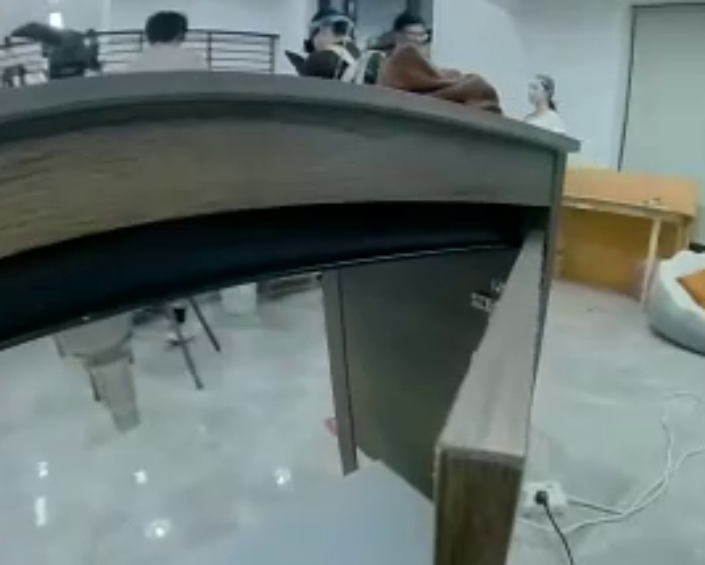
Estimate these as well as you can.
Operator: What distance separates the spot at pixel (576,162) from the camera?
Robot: 3457mm.
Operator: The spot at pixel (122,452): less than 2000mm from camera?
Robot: Yes.
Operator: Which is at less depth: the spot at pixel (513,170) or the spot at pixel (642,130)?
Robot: The spot at pixel (513,170).
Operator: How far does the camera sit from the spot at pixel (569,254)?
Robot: 3207mm.
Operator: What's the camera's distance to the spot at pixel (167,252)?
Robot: 205mm.
